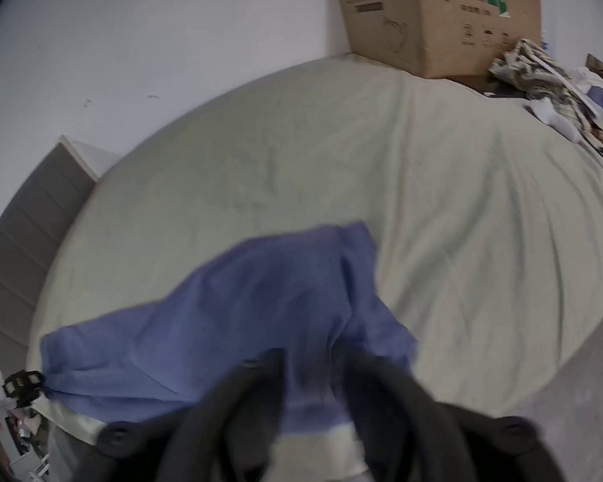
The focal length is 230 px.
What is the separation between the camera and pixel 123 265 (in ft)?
1.018

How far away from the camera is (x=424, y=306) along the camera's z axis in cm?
16.5

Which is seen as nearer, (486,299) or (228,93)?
(486,299)

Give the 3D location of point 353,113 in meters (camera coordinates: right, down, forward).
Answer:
(0.089, -0.227, 0.361)

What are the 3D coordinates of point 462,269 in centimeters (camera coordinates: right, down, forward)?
(14.2, 2.4, 17.0)

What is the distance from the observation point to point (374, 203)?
233 mm

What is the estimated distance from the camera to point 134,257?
311 mm

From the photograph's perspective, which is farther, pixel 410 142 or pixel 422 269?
pixel 410 142

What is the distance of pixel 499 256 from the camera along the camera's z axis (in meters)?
0.162

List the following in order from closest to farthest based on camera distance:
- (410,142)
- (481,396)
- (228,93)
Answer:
(481,396)
(410,142)
(228,93)

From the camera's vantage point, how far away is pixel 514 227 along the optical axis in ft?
0.561

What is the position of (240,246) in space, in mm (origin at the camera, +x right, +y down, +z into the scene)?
(-68, 5, 247)

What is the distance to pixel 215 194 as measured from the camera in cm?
32.6

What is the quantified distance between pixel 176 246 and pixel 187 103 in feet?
3.107

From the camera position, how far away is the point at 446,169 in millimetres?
237

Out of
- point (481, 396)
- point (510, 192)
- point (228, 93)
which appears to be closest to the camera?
point (481, 396)

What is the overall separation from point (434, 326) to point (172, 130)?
895 mm

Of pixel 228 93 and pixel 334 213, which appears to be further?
pixel 228 93

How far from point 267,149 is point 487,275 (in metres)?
0.349

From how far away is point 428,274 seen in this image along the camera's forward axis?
17.7cm

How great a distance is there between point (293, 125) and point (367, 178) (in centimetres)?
21.2

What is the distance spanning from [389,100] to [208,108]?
2.007ft

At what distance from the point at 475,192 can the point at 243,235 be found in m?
0.273
